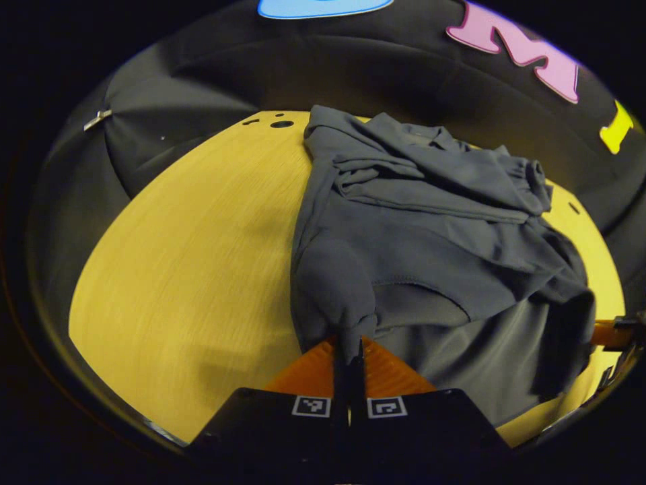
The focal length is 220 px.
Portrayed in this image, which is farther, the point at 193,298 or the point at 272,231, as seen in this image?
the point at 272,231

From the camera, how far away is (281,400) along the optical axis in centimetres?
6.1

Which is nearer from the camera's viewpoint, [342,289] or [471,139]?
[342,289]

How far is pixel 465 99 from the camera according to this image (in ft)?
0.958

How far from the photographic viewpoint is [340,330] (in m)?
0.128

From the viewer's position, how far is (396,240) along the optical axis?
191mm

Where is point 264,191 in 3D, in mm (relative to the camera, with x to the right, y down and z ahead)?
(-74, -71, 255)

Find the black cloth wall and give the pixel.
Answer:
[324,68]

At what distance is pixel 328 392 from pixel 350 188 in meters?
0.228

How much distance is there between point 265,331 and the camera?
146 mm

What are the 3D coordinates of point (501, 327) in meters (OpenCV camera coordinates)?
(0.153, 0.085, 0.125)

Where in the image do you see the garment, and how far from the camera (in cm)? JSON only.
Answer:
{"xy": [432, 236], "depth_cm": 19.3}

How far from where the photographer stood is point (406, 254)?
17.9cm

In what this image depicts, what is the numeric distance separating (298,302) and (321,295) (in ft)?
0.065

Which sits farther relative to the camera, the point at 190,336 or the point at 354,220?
the point at 354,220

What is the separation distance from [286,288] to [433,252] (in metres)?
0.136

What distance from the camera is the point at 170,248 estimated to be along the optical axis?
199 mm

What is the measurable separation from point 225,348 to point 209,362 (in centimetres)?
2.1

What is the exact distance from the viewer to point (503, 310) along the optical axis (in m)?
0.135
